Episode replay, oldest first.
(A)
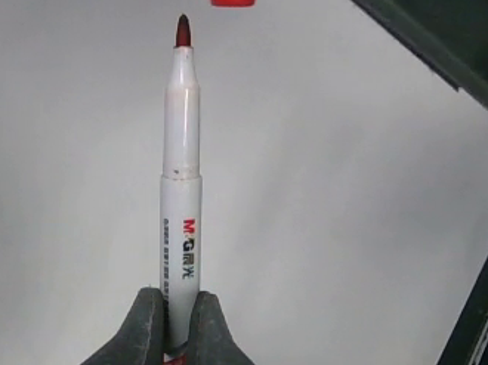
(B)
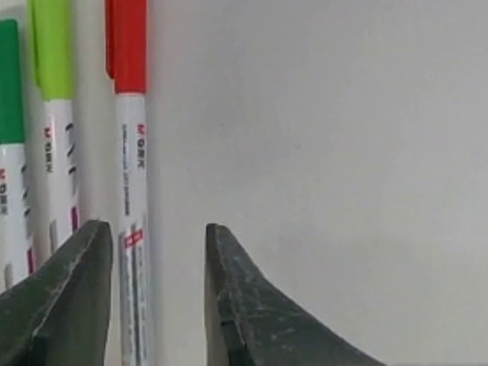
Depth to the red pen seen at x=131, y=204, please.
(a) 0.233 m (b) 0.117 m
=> a
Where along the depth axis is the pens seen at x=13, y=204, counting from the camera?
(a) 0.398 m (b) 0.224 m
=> b
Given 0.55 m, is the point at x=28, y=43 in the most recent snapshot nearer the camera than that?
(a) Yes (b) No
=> a
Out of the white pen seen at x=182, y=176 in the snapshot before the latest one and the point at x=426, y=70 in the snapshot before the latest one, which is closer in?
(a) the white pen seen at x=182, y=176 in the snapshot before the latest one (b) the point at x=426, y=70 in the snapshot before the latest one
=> a
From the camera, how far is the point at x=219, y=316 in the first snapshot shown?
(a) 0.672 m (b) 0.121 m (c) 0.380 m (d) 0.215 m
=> b
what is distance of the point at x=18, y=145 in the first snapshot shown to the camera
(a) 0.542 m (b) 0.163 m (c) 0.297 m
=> c
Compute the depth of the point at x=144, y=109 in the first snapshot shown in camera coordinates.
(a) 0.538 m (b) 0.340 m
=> b
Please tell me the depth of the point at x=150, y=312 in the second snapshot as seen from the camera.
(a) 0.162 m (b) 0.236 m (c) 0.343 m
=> b
